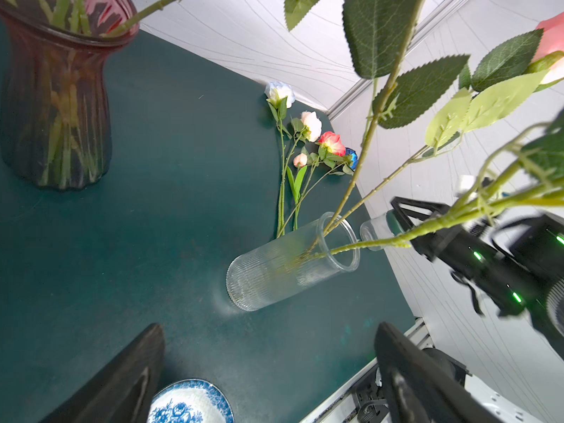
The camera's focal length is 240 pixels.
> depth of point (414, 387)
(Unit: centimetres) No need to be exact.
8
> What's the depth to point (251, 42)? (Unit: centimetres) No need to be exact.
57
> Between point (489, 104) and point (319, 154), how much farther out is the latter? (Unit: centimetres) No need to be exact.
48
> Estimate the distance from the camera to point (427, 277). (Unit: centimetres) No need to be exact.
73
> From point (414, 387), how far is point (489, 104)? (Unit: centimetres) No need to be exact.
25
> Under 30 cm from the camera, point (416, 319)? Answer yes or no.
No
> What's the spatial distance between point (314, 321) and point (319, 154)? (Unit: centimetres) No need to be exact.
43
